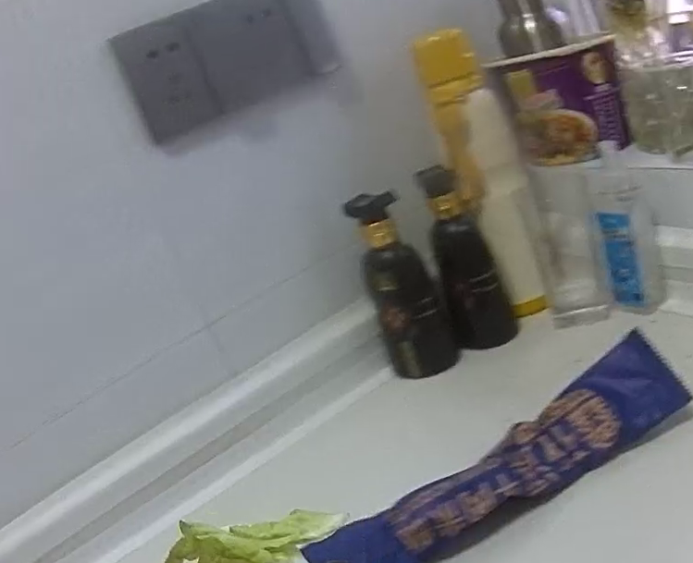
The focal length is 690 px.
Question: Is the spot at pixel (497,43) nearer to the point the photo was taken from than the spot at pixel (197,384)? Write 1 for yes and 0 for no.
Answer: 0

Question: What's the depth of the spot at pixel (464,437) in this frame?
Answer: About 46.9 centimeters

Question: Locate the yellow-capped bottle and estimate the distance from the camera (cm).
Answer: (471,144), 56.5 centimeters

